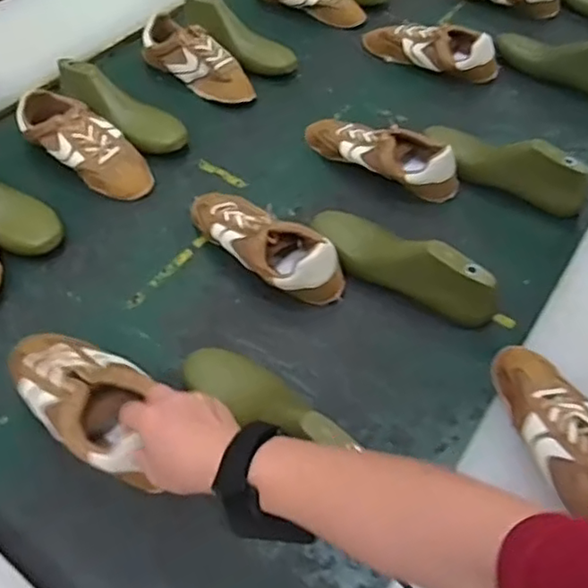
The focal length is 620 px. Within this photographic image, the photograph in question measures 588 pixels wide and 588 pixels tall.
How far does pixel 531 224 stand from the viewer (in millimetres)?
824

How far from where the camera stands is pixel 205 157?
37.69 inches

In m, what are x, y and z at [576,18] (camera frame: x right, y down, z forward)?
(0.579, -0.564, 1.185)

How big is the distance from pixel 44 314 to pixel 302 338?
0.316m

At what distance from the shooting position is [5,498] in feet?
2.128

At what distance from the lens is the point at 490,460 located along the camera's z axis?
2.041ft

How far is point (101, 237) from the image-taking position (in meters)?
0.845

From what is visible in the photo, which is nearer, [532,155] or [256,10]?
[532,155]

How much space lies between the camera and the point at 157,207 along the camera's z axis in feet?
2.880

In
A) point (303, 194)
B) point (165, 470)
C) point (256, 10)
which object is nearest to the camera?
point (165, 470)

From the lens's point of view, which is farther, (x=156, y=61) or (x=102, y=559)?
(x=156, y=61)

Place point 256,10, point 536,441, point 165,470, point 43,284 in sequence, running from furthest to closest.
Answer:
point 256,10
point 43,284
point 536,441
point 165,470

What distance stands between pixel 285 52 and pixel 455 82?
0.303m

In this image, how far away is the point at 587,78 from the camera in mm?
978

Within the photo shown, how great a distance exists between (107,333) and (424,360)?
37.7 centimetres

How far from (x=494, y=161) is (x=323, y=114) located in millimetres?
306

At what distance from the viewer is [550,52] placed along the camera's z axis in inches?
39.25

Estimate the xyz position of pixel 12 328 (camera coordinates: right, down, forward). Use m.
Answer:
(-0.336, 0.037, 0.766)

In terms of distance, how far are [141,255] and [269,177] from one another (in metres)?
0.217

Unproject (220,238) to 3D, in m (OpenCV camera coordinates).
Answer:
(-0.092, -0.073, 0.788)

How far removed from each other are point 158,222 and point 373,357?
1.154 ft

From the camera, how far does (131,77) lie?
1.065 metres

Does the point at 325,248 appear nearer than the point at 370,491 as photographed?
No
